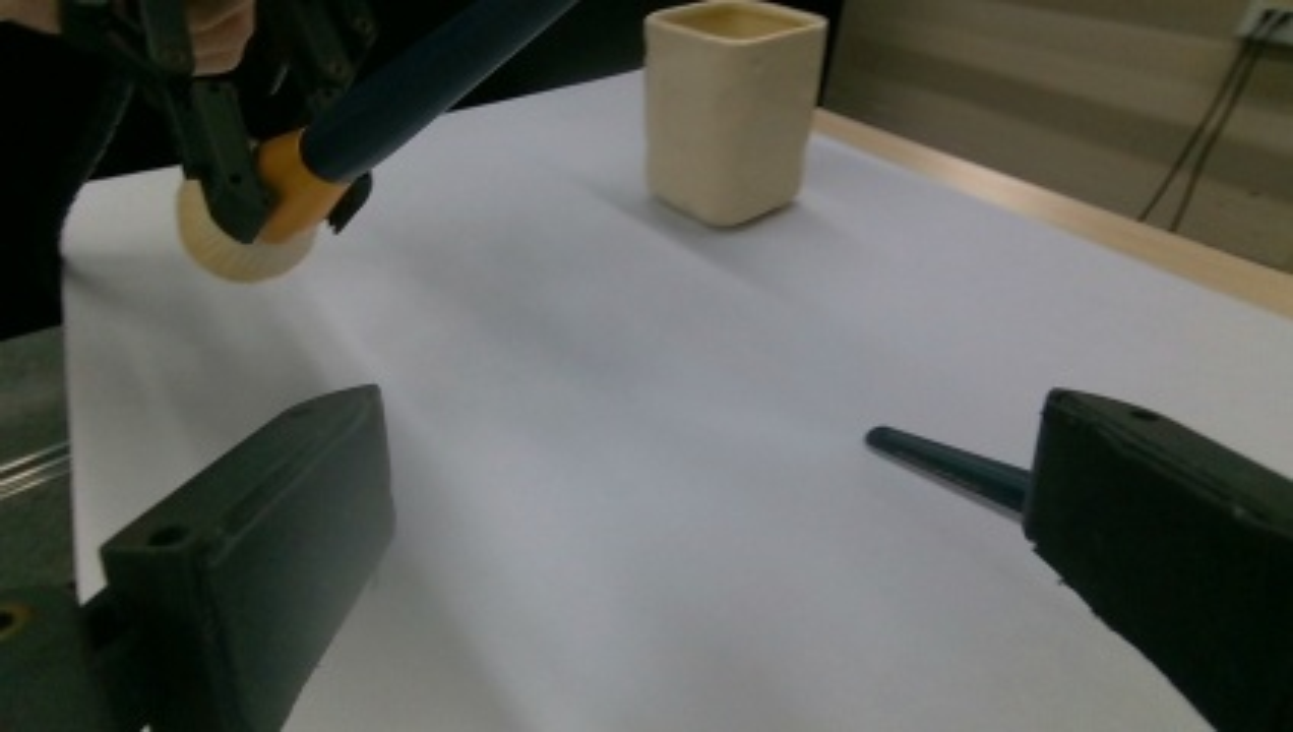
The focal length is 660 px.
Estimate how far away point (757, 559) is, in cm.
22.3
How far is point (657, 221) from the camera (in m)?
0.411
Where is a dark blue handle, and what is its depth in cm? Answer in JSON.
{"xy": [419, 83], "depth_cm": 14.5}
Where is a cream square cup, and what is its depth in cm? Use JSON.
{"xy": [733, 50], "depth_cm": 33.0}
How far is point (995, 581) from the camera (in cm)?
21.6
